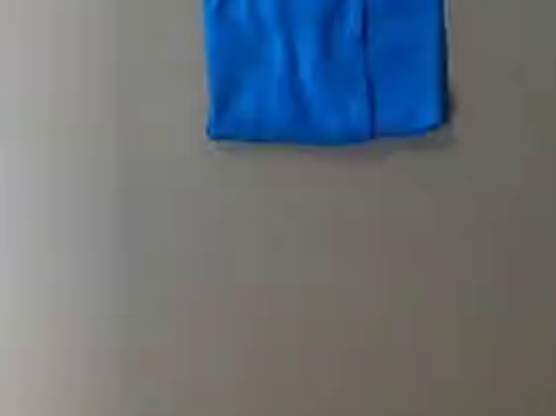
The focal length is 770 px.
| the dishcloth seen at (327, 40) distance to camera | 0.57m. |
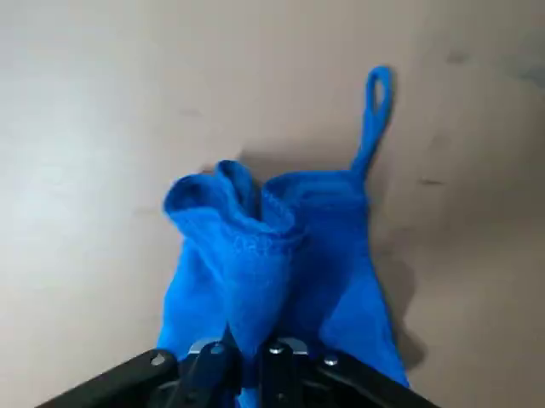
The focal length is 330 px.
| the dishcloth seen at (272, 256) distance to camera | 0.12m. |
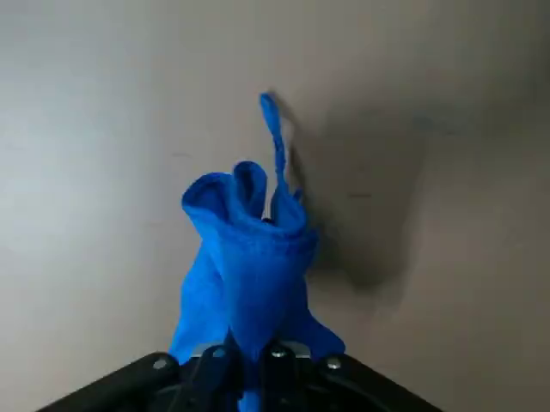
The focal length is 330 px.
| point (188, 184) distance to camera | 0.22m. |
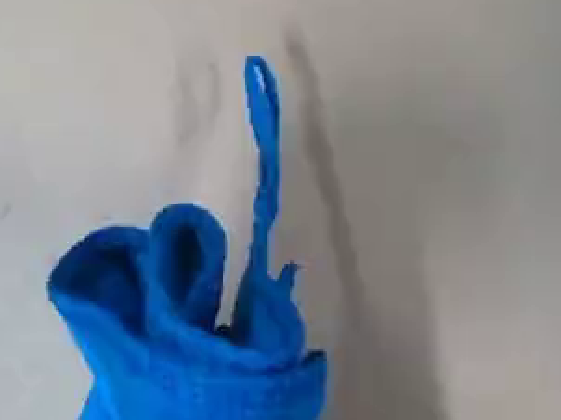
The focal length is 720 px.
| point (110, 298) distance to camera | 0.13m. |
